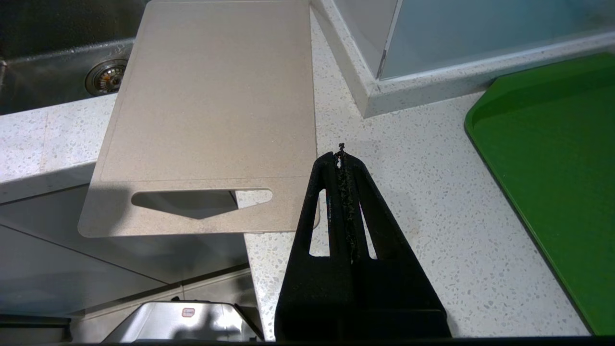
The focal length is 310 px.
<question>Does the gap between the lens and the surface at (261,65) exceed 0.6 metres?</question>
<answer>no</answer>
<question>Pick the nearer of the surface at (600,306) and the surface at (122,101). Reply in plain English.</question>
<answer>The surface at (600,306) is closer.</answer>
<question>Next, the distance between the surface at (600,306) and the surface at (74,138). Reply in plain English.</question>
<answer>It's about 0.575 metres.</answer>
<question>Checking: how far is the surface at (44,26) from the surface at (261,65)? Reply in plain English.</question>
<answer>Straight line: 0.572 metres.</answer>
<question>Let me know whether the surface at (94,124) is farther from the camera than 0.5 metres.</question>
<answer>no</answer>
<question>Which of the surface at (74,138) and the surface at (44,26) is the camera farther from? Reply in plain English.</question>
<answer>The surface at (44,26) lies farther out.</answer>
